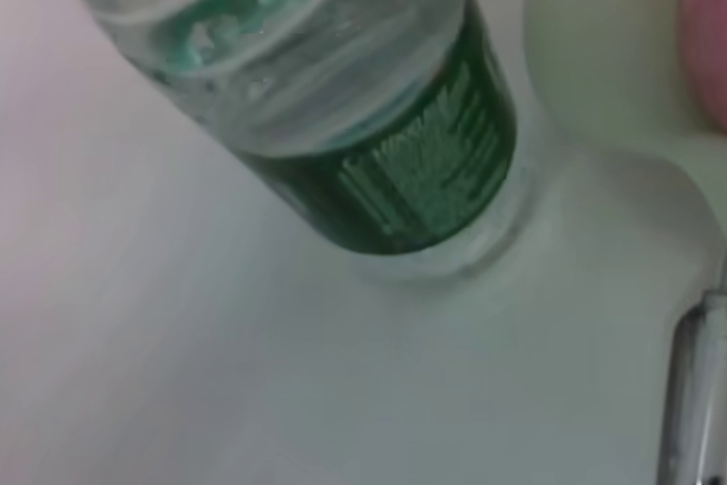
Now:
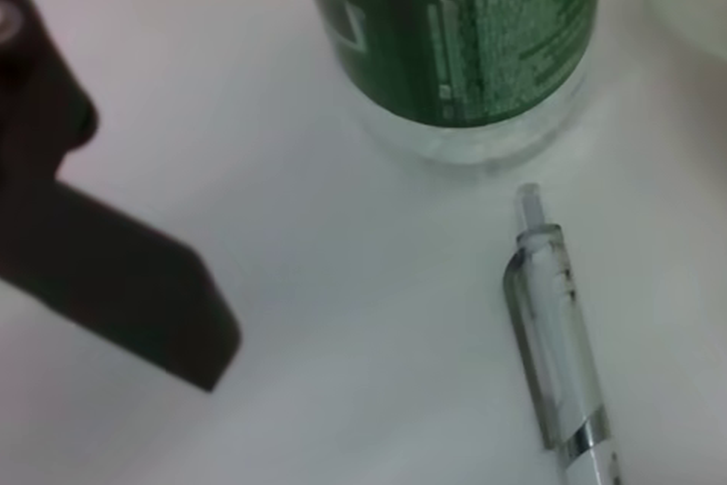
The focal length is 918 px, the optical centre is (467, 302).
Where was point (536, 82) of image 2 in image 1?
[469, 199]
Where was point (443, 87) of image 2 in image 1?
[384, 226]
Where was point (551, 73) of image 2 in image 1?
[481, 187]
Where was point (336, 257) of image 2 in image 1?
[347, 384]
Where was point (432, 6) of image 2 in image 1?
[341, 173]
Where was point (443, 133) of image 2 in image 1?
[409, 257]
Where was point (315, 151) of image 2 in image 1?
[312, 292]
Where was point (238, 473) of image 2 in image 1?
out of view
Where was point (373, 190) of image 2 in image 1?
[368, 316]
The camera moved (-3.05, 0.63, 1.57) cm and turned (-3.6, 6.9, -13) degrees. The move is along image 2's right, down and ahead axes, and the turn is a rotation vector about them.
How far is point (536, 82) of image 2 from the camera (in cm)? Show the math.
Same point in image 1: (469, 199)
Lens distortion: small
Corrected for the turn = (469, 199) rotated by (3.6, -6.9, 13) degrees = (389, 130)
Parallax in x = 389 - 536 = -147 px
Pixels from centre = 389 - 467 = -78 px
Depth = (focal length * move right - pixels from centre * move ahead) / parallax = (918 * (-3.05) - (-78) * 1.57) / (-147) = (-2799.9 - (-122.46)) / (-147) = -2677.44 / (-147) = 18.2 cm
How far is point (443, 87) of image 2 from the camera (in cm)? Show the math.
Same point in image 1: (384, 226)
Lens distortion: small
Corrected for the turn = (384, 226) rotated by (3.6, -6.9, 13) degrees = (297, 136)
Parallax in x = 297 - 443 = -146 px
Pixels from centre = 297 - 467 = -170 px
Depth = (focal length * move right - pixels from centre * move ahead) / parallax = (918 * (-3.05) - (-170) * 1.57) / (-146) = (-2799.9 - (-266.9)) / (-146) = -2533 / (-146) = 17.3 cm
